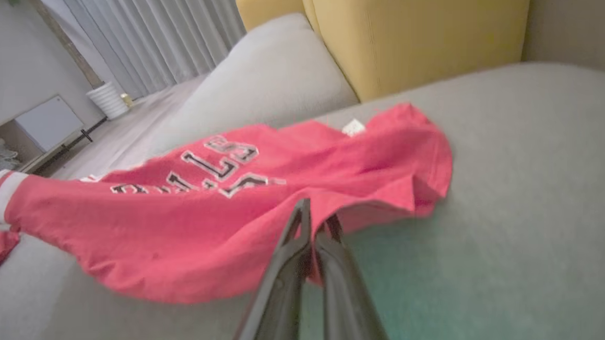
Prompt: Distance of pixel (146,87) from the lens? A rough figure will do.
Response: 146 inches

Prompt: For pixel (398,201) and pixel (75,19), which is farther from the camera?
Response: pixel (75,19)

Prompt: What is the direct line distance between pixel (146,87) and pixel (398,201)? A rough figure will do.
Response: 172 inches

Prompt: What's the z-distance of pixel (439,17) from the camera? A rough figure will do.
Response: 17 inches

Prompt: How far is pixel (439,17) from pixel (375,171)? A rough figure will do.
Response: 15 inches

